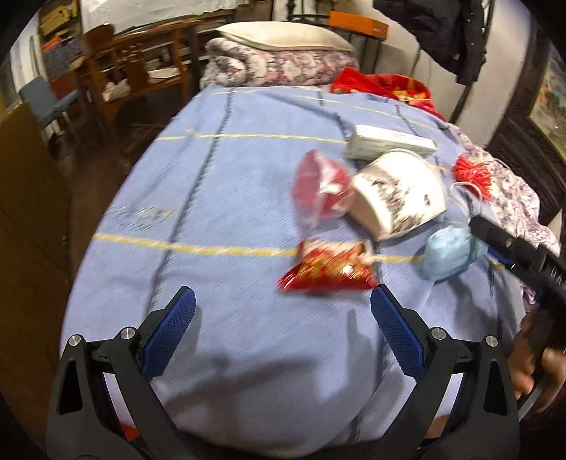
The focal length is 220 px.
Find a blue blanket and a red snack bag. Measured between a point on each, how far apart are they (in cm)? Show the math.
Blue blanket: at (268, 371), depth ~ 11.0 cm
Red snack bag: at (329, 265), depth ~ 13.0 cm
Offset in the image plane ~ 7.3 cm
Depth offset = 13.0 - 11.0 = 2.0 cm
Total distance = sqrt(offset in the image plane**2 + depth offset**2) = sqrt(7.3**2 + 2.0**2) = 7.6 cm
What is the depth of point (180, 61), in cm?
63.9
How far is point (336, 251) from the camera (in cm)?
13.5
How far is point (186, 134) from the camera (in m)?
0.247
